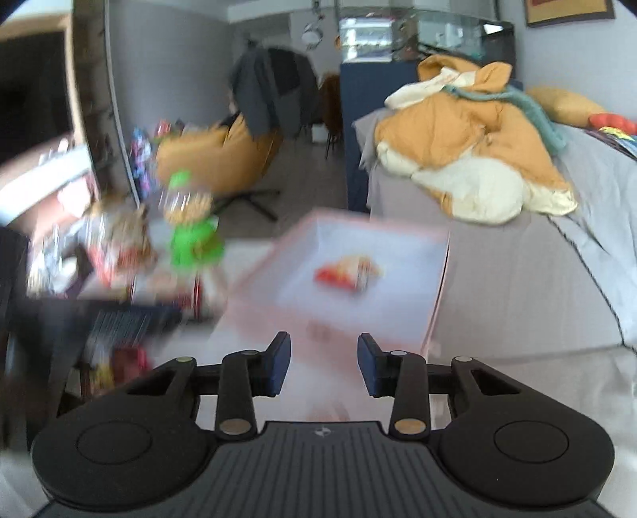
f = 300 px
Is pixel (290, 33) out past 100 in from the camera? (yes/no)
yes
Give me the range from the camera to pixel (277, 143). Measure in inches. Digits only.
64.1
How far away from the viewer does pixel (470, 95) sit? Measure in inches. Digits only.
31.5
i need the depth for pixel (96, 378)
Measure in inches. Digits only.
9.4
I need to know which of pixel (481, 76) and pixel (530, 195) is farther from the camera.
pixel (481, 76)
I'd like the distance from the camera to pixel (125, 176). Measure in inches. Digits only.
83.9
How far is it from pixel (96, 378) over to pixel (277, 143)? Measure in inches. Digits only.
64.3
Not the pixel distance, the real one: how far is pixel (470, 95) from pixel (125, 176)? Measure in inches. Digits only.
104.0
